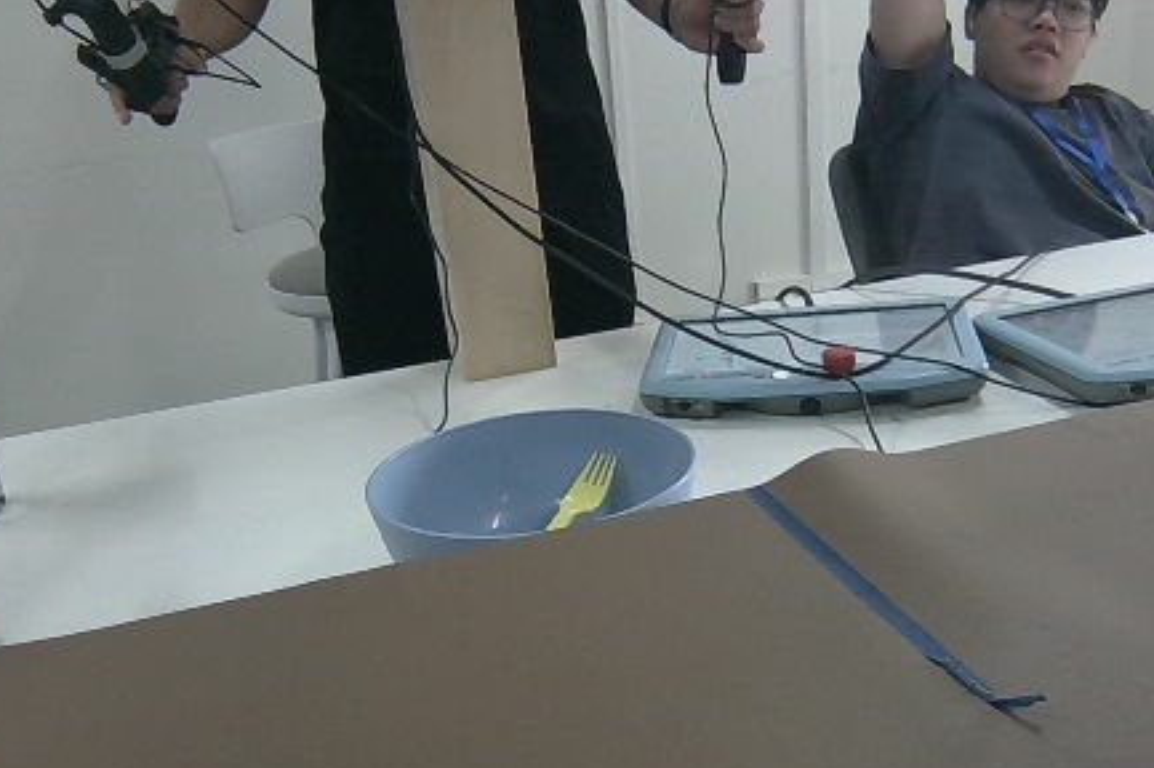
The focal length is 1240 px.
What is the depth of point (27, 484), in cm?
105.6
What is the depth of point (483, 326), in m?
1.19
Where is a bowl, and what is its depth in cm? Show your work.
Location: (481, 481)
Opposite edges: (367, 506), (688, 440)
Apparent size = sqrt((688 - 367)**2 + (506 - 440)**2) = 328 px
Actual size ~ 19.6 cm
Depth = focal length * actual size / apparent size = 1240 * 19.6 / 328 = 74.1 cm
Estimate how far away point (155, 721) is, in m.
0.51
